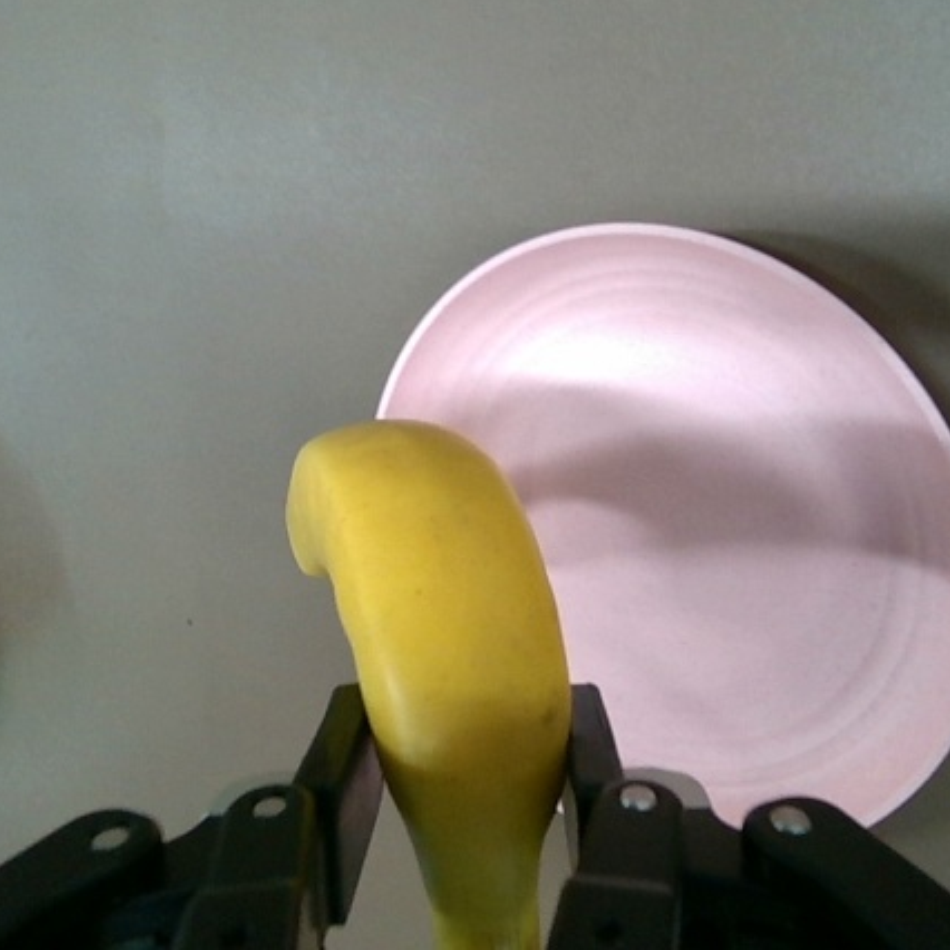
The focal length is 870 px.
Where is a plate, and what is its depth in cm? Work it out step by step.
Pixel: (737, 471)
Opposite edges: (538, 239), (920, 785)
Apparent span = √((920 - 538)² + (785 - 239)²) = 666 px
True span ≈ 18.6 cm
Distance from the camera = focal length · true span / apparent span = 870 · 18.6 / 666 = 24.3 cm
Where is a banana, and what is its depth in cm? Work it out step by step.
Pixel: (400, 509)
Opposite edges: (368, 422), (536, 878)
Apparent span = √((536 - 368)² + (878 - 422)²) = 486 px
True span ≈ 8.7 cm
Distance from the camera = focal length · true span / apparent span = 870 · 8.7 / 486 = 15.6 cm
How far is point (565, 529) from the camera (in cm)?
29.3
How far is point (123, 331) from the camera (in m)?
0.406
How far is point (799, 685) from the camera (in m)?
0.259
